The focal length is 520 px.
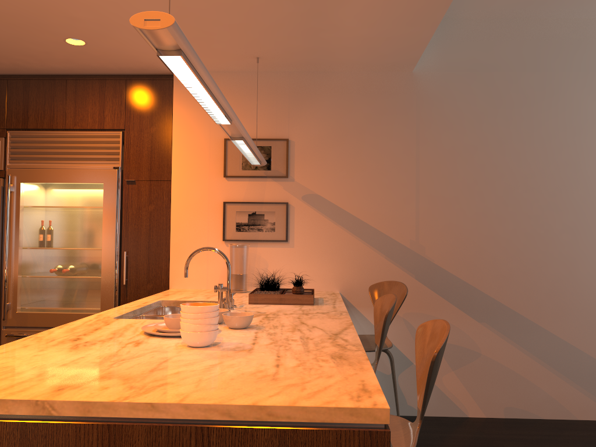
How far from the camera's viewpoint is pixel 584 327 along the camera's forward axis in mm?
3822

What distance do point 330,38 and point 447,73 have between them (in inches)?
43.7

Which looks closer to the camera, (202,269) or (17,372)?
(17,372)

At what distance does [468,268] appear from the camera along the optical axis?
152 inches

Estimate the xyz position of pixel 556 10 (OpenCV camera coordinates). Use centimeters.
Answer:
(189, -156, 377)

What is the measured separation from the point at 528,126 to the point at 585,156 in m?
0.48

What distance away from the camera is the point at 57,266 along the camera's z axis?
13.2ft

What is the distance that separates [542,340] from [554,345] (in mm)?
95

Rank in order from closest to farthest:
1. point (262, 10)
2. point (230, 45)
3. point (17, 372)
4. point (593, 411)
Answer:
point (17, 372) → point (262, 10) → point (230, 45) → point (593, 411)

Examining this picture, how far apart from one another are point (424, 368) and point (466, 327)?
2.33 m

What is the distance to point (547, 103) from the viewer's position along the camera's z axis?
3.88m

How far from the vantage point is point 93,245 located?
4014mm

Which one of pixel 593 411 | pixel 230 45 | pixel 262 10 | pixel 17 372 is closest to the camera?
pixel 17 372

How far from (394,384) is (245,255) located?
4.49 feet

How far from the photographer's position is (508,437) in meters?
3.44

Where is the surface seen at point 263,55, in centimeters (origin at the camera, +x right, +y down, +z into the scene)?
(-24, -118, 363)

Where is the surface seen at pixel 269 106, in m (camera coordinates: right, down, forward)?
(-0.22, -0.90, 3.96)

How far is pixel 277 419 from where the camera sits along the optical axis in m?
1.19

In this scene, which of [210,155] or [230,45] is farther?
[210,155]

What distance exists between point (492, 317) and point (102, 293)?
2.96 meters

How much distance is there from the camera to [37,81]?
4071mm

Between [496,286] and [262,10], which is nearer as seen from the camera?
[262,10]

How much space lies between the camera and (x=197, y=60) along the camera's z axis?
160cm
